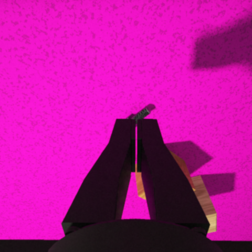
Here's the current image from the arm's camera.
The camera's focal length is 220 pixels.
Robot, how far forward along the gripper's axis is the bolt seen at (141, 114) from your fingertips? 0.083 m
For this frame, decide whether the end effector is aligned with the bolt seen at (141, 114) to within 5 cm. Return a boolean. True
